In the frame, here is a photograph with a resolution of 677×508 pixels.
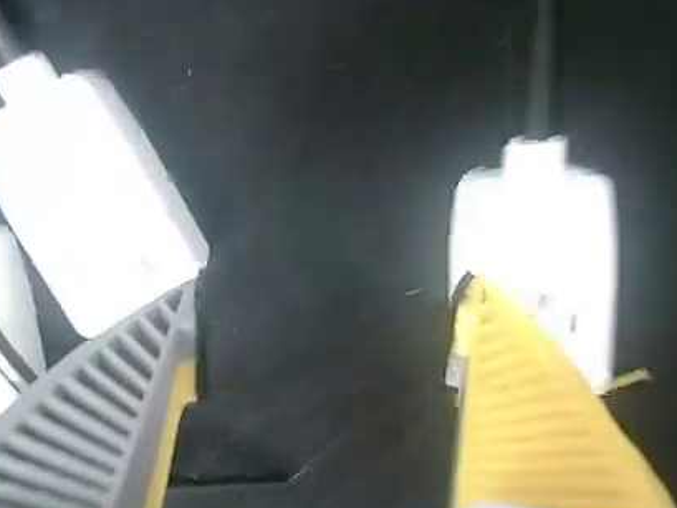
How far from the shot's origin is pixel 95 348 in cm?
10.7

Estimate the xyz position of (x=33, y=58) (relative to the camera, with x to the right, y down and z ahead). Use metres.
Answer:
(-0.067, -0.043, 0.158)

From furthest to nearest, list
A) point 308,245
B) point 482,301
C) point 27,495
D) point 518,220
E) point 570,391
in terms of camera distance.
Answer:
1. point 308,245
2. point 518,220
3. point 482,301
4. point 570,391
5. point 27,495

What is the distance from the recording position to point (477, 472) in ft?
0.303

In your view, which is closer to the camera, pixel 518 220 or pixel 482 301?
pixel 482 301

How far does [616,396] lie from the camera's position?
189mm

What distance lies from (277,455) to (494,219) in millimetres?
81

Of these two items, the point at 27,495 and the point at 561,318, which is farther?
the point at 561,318

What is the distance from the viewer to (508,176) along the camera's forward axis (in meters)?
0.159

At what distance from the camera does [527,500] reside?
8.8 centimetres

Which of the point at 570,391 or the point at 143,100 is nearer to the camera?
the point at 570,391

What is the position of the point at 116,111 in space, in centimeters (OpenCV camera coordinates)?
(-4.8, -3.1, 15.8)

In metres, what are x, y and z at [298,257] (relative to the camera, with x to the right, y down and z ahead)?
(-0.009, 0.001, 0.178)

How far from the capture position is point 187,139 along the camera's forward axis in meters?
0.170

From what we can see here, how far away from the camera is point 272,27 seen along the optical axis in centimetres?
16.4

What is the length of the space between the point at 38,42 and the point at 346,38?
7.0 centimetres

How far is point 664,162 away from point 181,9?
11.4cm

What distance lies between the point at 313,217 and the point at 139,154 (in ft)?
0.140

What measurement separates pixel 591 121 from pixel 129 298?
109 millimetres

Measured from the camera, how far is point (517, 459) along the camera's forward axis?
94 mm

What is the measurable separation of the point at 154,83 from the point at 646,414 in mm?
140

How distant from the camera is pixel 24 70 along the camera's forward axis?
6.14 inches

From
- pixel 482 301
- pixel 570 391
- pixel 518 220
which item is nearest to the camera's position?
pixel 570 391
